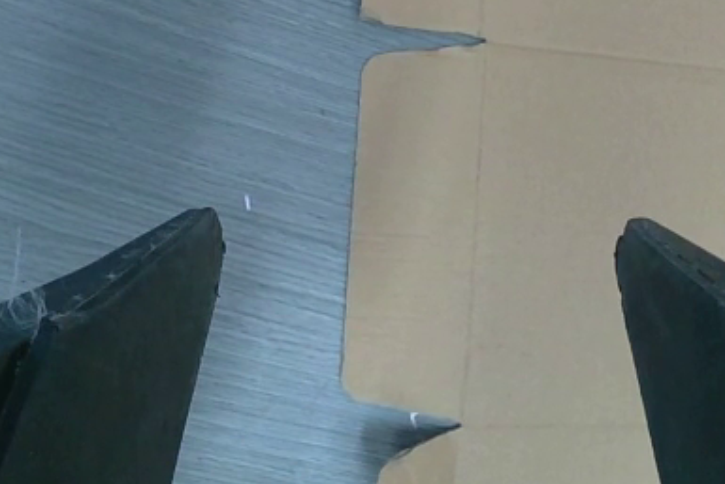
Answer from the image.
Operator: Lateral shift needed to align the end effector with the cardboard seen at x=705, y=115? No need to be exact. Use a full sentence.
Robot: Measured sideways from the fingers, the position of the cardboard seen at x=705, y=115 is 15 centimetres to the right.
Operator: How far ahead of the fingertips, along the approach axis, is the cardboard seen at x=705, y=115? No need to be exact. Use a full sentence.
Robot: Projected onto the approach axis, the distance from the fingertips to the cardboard seen at x=705, y=115 comes to 17 centimetres.
